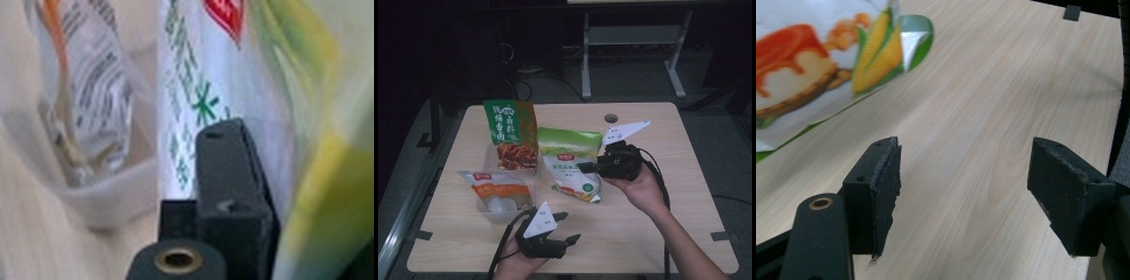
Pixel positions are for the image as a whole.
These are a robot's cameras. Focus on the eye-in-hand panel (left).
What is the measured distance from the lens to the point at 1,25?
0.345m

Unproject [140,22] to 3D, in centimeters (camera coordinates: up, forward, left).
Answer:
(8.1, 39.7, 3.2)

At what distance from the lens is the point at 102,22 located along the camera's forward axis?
30.1 cm

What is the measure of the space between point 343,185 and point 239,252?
0.89 inches

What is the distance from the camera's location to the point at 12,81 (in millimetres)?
340

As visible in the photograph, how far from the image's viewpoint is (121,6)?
0.385 meters

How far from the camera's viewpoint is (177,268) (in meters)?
0.071

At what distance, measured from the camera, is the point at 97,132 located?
0.280 m

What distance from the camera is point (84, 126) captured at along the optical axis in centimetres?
27.8

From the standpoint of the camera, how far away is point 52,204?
0.336 metres

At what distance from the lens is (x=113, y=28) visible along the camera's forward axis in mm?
306

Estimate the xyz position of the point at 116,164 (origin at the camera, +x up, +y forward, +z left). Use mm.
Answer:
(-11, 282, 34)

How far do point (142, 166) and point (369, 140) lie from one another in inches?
8.94

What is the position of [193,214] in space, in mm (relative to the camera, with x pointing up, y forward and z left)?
(-12, 92, -1)
